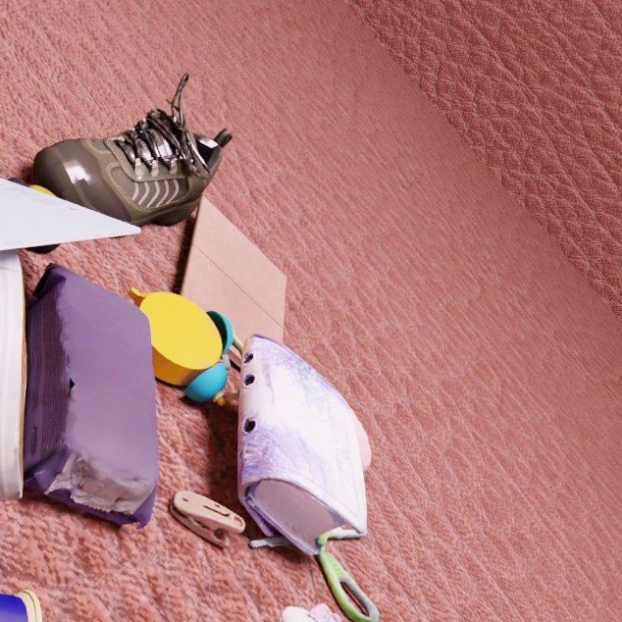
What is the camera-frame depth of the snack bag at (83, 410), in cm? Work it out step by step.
Opposite edges: (95, 283), (90, 513)
True size across the line of sight ~ 17.0 cm
Size in the image = sqrt((95 - 90)**2 + (513 - 283)**2) = 230 px
Focal length ~ 900 px
Depth = focal length * true size / size in the image = 900 * 17.0 / 230 = 66.5 cm
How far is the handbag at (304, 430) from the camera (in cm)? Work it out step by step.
Opposite edges: (307, 362), (300, 550)
True size across the line of sight ~ 16.0 cm
Size in the image = sqrt((307 - 300)**2 + (550 - 362)**2) = 188 px
Depth = focal length * true size / size in the image = 900 * 16.0 / 188 = 76.6 cm
